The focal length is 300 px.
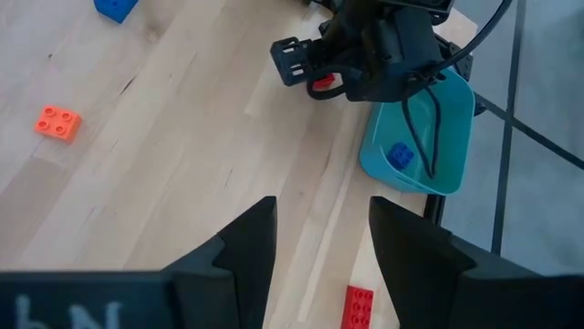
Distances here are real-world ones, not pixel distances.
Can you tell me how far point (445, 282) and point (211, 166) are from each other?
35.6 centimetres

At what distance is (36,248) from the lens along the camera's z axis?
1.015 feet

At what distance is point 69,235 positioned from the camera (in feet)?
1.055

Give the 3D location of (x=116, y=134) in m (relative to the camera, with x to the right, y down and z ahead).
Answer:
(-0.212, -0.036, 0.359)

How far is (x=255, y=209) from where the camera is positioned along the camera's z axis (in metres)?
0.093

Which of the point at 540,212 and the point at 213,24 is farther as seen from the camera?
the point at 540,212

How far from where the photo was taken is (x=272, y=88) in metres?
0.445

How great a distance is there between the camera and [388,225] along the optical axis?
0.290 ft

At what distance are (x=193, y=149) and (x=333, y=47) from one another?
21.7 cm

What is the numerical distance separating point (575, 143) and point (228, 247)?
281.2 cm

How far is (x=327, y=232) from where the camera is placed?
42.7 centimetres

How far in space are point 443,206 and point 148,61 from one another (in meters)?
0.499

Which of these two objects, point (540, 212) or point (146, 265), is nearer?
point (146, 265)

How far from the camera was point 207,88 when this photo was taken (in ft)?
1.347

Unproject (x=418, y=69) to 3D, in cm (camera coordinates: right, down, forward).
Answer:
(11.6, -8.5, 26.7)

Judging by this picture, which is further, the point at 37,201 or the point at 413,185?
the point at 413,185

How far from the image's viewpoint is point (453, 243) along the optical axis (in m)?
0.071

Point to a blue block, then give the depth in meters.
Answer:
(400, 156), 0.472 meters

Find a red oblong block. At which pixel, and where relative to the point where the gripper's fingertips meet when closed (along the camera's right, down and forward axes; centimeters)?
[359, 306], offset (8.3, 17.5, 29.1)
